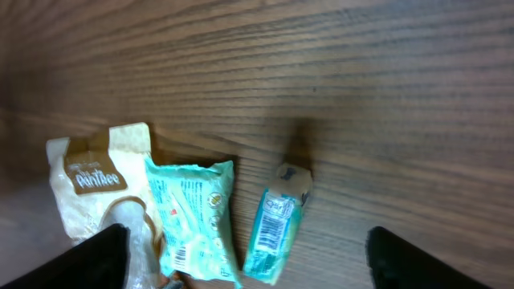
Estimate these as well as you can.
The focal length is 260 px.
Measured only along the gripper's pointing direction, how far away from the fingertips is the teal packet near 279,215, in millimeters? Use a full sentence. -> Projected onto the approach axis, the distance from the fingertips to the teal packet near 279,215 comes to 57 millimeters.
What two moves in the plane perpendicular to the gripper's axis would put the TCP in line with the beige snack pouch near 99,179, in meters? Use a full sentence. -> The alignment correction needed for the beige snack pouch near 99,179 in the gripper frame is 0.161 meters left and 0.073 meters down.
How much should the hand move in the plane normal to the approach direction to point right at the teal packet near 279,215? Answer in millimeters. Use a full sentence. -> Aligning the claw with the teal packet near 279,215 in gripper coordinates takes 15 millimeters right and 37 millimeters down.
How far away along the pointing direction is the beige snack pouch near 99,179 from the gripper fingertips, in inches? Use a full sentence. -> Depth-wise, along the approach, the beige snack pouch near 99,179 lies in front of the fingers by 6.0 inches.
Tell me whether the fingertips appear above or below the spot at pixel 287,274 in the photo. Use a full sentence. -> The fingertips appear above the spot at pixel 287,274 in the photo.
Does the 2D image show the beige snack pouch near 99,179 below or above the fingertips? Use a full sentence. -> The beige snack pouch near 99,179 appears above the fingertips in the 2D image.
